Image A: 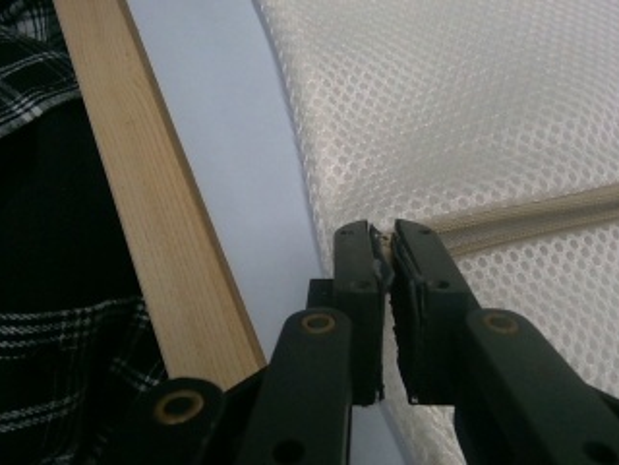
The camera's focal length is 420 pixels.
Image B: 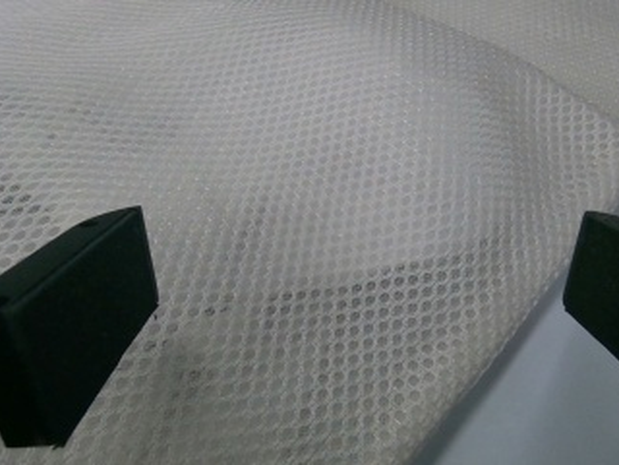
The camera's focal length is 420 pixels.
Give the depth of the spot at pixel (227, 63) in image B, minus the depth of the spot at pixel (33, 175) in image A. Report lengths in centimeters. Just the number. -5.6
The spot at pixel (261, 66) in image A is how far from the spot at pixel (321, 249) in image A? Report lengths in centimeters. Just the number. 7.7
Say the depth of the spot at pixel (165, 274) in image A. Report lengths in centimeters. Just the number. 15.7
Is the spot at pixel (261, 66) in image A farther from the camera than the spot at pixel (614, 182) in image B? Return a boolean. true
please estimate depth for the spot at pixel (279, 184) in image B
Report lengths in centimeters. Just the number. 14.7
